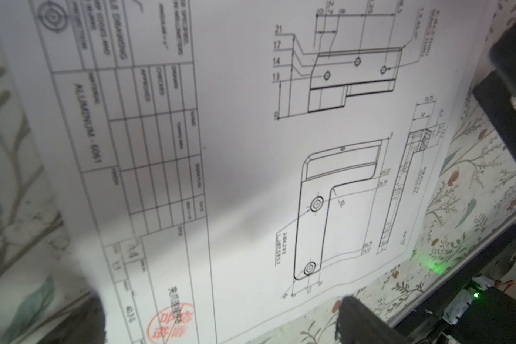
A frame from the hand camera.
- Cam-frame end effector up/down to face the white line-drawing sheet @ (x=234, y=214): up
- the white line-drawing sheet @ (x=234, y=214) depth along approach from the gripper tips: 2.6 centimeters
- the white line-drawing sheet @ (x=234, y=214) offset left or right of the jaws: right: 0.5 centimeters
